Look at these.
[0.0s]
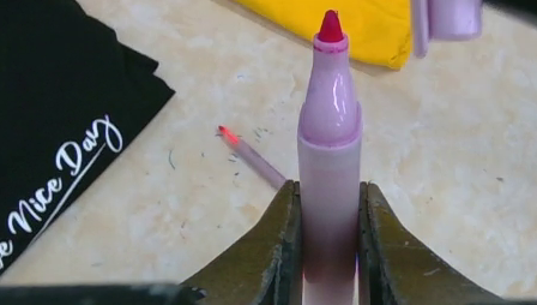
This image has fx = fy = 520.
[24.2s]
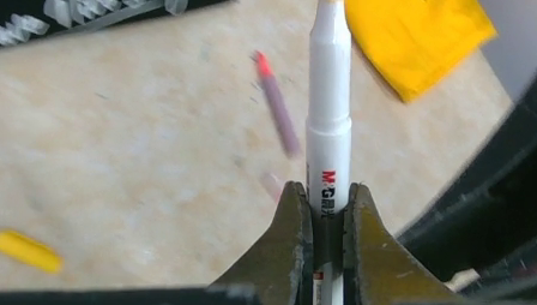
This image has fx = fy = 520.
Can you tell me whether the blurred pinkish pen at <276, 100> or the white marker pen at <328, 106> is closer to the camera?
white marker pen
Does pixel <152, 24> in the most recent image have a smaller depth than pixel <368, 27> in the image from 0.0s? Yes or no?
yes
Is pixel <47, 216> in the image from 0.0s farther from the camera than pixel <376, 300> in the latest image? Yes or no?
yes
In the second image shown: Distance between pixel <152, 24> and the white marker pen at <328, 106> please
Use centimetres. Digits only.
35.8
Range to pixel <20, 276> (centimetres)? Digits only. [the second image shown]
33.7
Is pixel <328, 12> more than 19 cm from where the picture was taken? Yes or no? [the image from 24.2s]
no
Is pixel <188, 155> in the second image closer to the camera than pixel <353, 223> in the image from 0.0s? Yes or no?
no
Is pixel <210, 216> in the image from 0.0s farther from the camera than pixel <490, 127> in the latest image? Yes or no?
no
